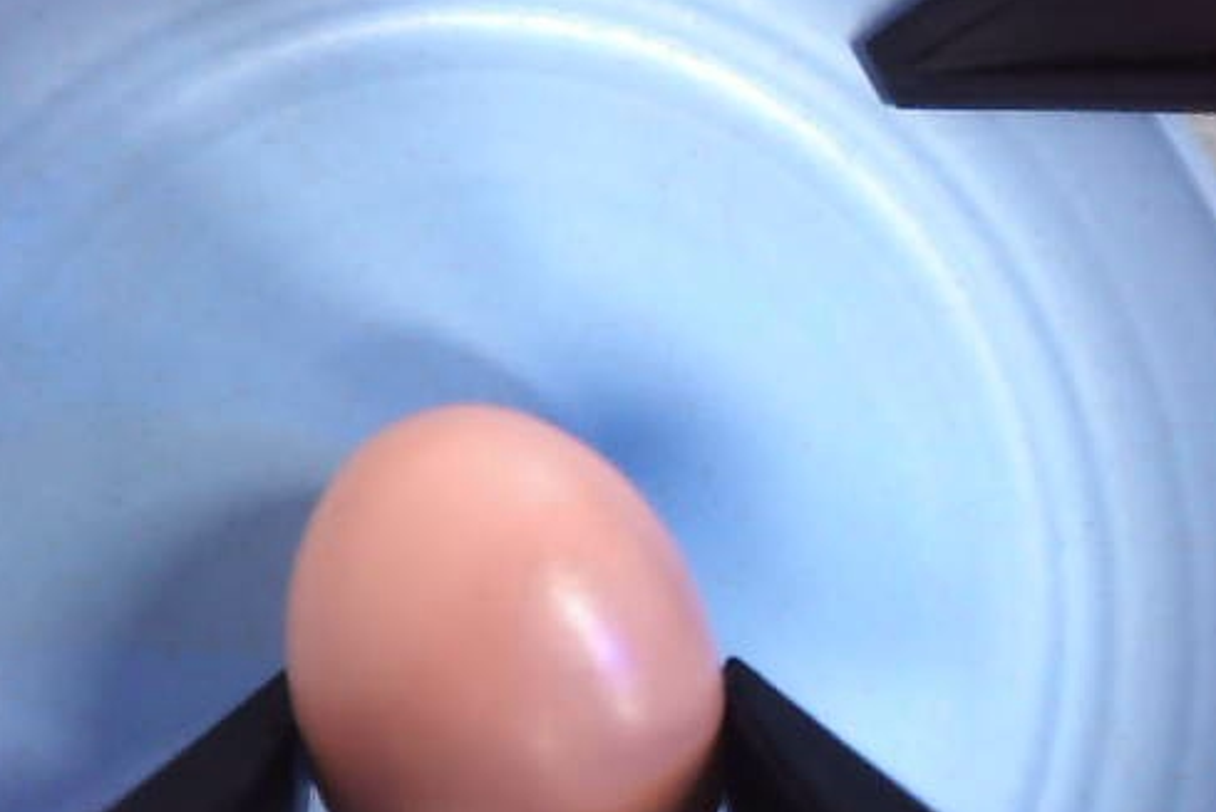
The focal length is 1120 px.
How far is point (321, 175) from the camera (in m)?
0.141
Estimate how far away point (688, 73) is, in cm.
14.8
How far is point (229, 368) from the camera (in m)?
0.138
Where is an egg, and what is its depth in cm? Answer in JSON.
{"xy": [507, 694], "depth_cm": 10.0}
